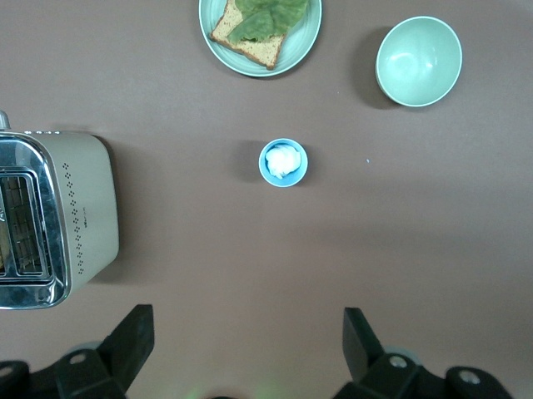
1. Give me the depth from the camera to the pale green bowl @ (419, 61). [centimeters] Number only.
54.5
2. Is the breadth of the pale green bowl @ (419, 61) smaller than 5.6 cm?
No
